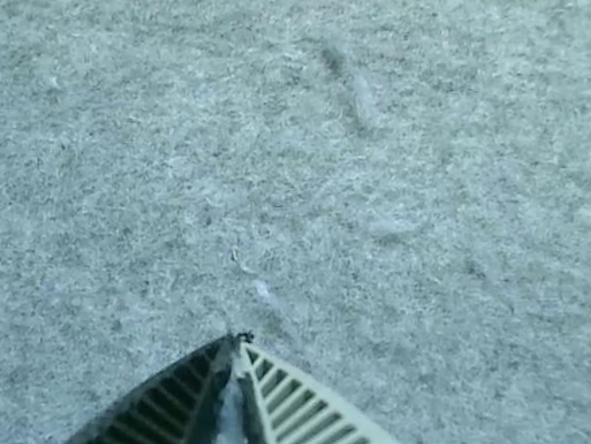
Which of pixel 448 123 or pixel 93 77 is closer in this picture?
pixel 448 123

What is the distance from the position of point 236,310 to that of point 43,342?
0.063m

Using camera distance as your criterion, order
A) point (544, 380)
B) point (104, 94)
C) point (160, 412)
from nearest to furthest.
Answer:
point (160, 412)
point (544, 380)
point (104, 94)

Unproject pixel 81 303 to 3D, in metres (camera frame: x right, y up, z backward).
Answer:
(-0.068, -0.026, -0.190)

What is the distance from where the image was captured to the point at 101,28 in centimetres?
23.1

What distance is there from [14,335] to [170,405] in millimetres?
107

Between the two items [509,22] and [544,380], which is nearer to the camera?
[544,380]

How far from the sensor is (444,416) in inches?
6.45

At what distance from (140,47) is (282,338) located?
12.2 centimetres

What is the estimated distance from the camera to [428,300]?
0.176 metres

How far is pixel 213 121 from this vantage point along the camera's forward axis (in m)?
0.209

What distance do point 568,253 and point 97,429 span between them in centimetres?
13.7

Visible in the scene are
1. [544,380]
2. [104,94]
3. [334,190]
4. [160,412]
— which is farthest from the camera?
[104,94]

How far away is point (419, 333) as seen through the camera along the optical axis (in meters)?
0.173

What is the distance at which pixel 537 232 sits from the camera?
180 mm

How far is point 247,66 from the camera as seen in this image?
0.216m

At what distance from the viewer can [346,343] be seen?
0.573 ft

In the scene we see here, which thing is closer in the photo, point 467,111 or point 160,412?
point 160,412

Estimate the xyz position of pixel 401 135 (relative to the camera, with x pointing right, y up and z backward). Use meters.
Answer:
(0.034, 0.027, -0.198)

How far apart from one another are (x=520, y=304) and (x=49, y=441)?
0.465 feet

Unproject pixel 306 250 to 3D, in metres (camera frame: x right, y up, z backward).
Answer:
(0.003, -0.009, -0.187)

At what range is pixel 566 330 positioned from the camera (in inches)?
6.64

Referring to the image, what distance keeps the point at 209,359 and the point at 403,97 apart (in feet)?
0.387
